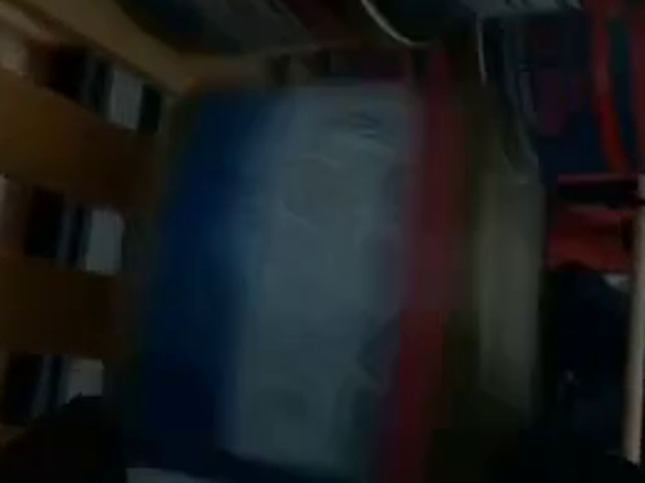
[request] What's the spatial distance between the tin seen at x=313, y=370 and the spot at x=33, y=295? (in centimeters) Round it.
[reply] Around 6 centimeters, point to point.
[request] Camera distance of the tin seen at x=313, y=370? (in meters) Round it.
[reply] Its depth is about 0.08 meters.
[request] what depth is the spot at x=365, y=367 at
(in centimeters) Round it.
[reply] It's about 8 centimeters away.
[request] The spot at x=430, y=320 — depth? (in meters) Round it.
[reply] It's 0.08 meters away.
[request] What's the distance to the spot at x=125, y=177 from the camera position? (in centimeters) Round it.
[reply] About 14 centimeters from the camera.
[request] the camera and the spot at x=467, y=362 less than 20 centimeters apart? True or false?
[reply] true
